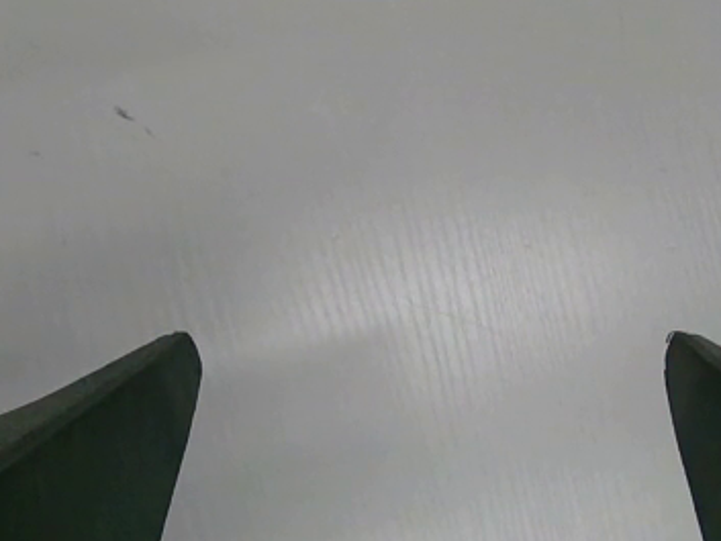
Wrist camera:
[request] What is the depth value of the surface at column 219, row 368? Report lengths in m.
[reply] 0.302 metres
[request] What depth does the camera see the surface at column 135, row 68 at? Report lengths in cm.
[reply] 30.5 centimetres
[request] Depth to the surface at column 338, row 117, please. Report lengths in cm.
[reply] 31.3 centimetres
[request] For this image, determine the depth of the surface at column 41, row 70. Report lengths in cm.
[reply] 30.1 centimetres
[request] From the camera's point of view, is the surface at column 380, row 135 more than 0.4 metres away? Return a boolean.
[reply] false
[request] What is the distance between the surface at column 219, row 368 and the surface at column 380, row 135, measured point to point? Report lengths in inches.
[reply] 4.3 inches
